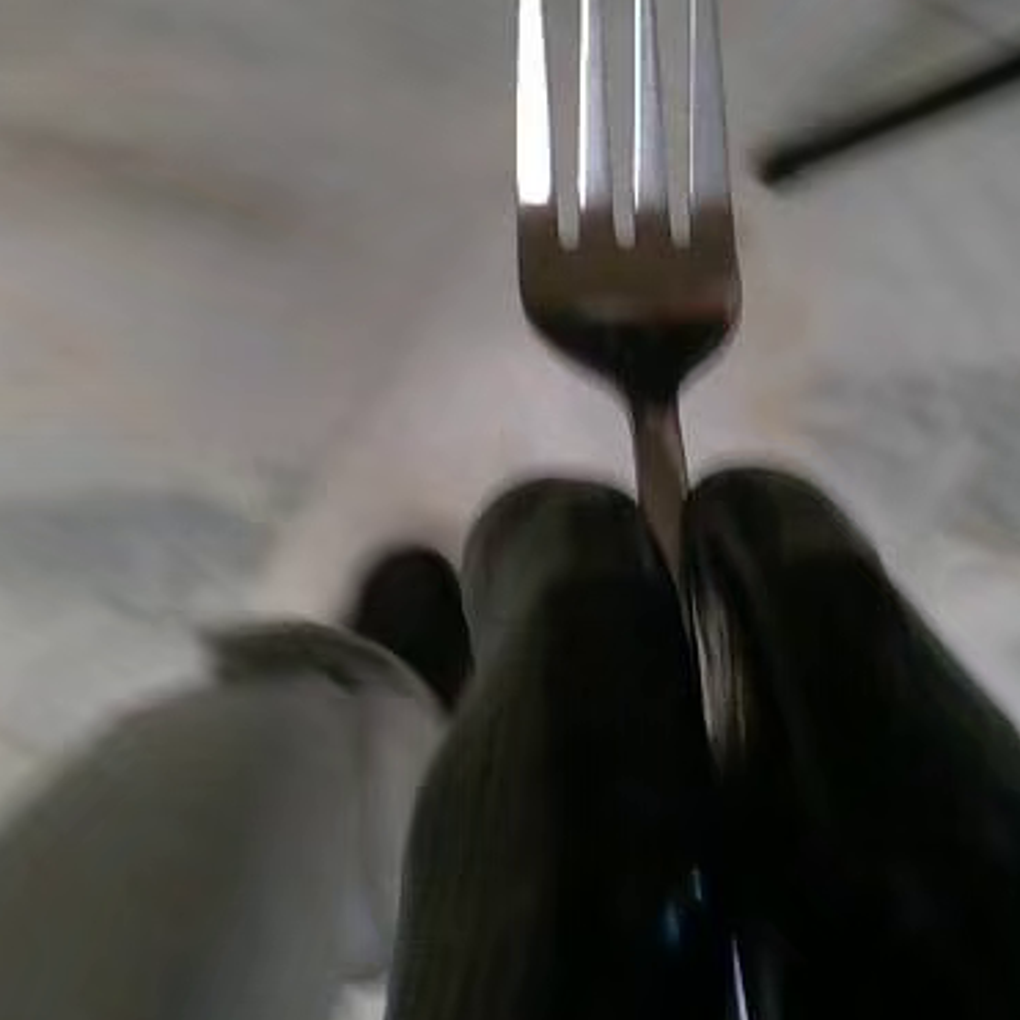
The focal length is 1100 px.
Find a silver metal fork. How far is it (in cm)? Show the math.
Pixel: (641, 301)
Edges: (521, 250), (733, 239)
Apparent span = sqrt((733 - 521)**2 + (250 - 239)**2) = 212 px
Actual span ~ 2.3 cm
Distance = focal length * actual span / apparent span = 1100 * 2.3 / 212 = 11.9 cm
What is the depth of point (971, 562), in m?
0.658
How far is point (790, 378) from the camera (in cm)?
64.7
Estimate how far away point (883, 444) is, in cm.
65.3
